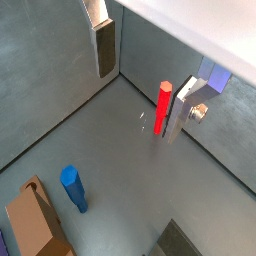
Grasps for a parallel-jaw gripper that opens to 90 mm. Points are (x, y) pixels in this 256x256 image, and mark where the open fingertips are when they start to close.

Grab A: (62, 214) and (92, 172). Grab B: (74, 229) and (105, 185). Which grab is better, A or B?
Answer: A

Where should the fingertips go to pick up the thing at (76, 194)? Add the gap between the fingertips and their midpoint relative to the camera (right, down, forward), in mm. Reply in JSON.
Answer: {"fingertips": [[60, 200], [87, 175]], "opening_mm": 44, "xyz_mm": [-72, 63, 223]}

